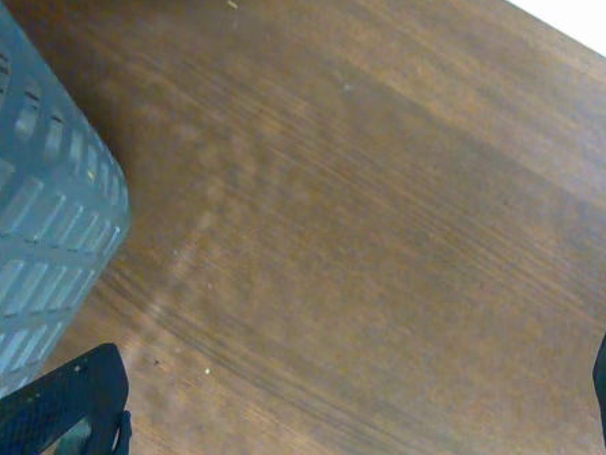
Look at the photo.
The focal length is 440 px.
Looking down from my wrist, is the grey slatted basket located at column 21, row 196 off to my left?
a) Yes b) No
a)
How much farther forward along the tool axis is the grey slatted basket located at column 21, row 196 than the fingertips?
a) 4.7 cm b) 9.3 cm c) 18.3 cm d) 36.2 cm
b)
